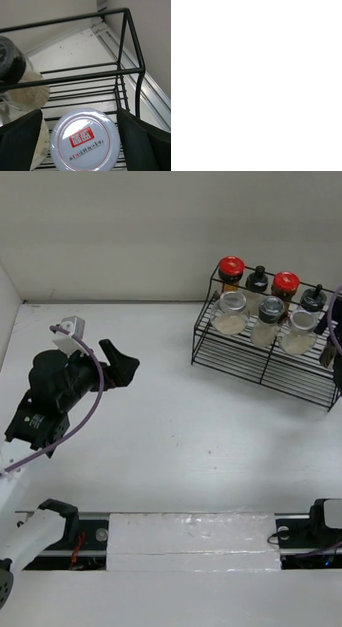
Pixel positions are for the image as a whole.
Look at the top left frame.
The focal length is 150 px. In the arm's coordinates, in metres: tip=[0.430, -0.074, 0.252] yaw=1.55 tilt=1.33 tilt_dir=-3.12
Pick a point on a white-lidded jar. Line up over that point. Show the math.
White-lidded jar: at (85, 143)
Spot straight below the gripper: (97, 142)
Gap right in the image ≈ 0.009 m (measured in the arm's xy plane; from this camera angle, the point appears left of the landing spot)
Gap up in the image ≈ -0.033 m
Image right, in the arm's axes = (cos(yaw), sin(yaw)) = (cos(1.55), sin(1.55)) = (0.021, 1.000)
Image up, in the arm's axes = (-sin(yaw), cos(yaw)) = (-1.000, 0.021)
Move = gap right * image right + gap up * image up = 0.009 * (0.021, 1.000) + (-0.033) * (-1.000, 0.021) = (0.033, 0.008) m
Goal = tip + move = (0.430, -0.074) + (0.033, 0.008) = (0.463, -0.066) m
Distance to move = sqrt(0.033^2 + 0.008^2) = 0.034 m
Lined up already (within 0.02 m)? 0.034 >= 0.02, so no
